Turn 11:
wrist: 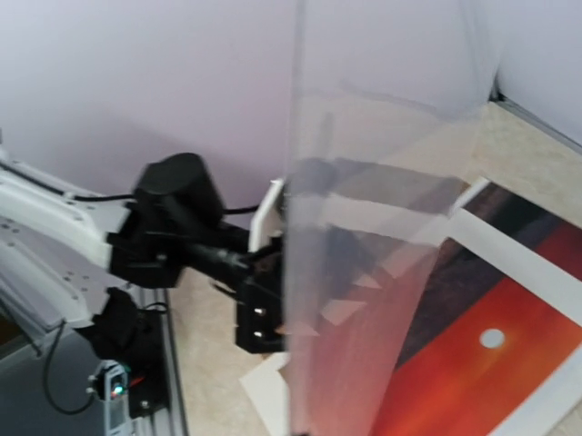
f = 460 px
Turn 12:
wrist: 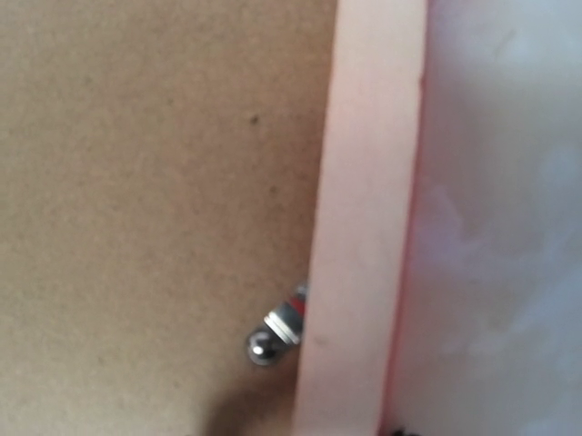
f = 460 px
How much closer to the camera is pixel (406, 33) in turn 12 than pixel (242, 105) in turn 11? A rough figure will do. 67 cm
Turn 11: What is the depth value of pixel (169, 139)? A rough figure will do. Approximately 75 cm
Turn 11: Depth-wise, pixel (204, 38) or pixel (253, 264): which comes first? Pixel (253, 264)
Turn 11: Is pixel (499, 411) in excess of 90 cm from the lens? No
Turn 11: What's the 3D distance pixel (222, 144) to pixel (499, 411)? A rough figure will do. Approximately 58 cm
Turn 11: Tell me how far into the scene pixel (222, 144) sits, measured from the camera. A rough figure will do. Approximately 78 cm
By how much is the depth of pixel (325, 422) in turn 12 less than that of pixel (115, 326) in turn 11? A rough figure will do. 52 cm
